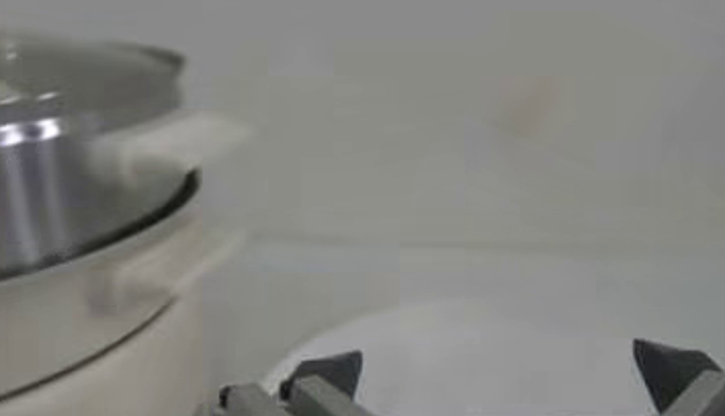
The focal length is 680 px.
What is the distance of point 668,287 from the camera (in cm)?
61.6

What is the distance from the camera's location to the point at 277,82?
27.26 inches

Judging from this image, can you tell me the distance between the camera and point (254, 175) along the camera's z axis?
0.72 metres

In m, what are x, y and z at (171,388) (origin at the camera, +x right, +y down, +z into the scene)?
(-0.108, 0.104, 0.411)

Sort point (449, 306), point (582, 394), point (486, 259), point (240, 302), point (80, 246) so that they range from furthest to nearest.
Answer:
point (486, 259) > point (240, 302) > point (449, 306) > point (582, 394) > point (80, 246)

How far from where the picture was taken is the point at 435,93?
26.46 inches

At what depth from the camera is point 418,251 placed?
0.70 m

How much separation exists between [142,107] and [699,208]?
1.828 feet

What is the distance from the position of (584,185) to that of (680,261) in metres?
0.13

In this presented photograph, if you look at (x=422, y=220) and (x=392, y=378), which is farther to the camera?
(x=422, y=220)

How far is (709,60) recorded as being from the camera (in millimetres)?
621

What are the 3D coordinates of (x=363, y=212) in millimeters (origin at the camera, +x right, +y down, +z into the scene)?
(4, 4, 720)

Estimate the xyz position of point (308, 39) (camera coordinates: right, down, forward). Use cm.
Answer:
(-5.1, -16.4, 67.5)

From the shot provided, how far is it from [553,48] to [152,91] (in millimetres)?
413

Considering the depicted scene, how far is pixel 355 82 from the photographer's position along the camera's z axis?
681mm

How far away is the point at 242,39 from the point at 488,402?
428 mm

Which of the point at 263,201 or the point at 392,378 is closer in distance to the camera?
the point at 392,378

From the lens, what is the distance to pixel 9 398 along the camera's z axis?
337 millimetres

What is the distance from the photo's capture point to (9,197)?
0.30 meters

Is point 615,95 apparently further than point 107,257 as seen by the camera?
Yes

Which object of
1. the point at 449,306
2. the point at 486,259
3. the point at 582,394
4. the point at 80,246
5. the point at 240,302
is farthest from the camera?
the point at 486,259

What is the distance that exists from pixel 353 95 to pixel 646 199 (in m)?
0.32

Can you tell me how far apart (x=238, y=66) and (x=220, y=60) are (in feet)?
0.06
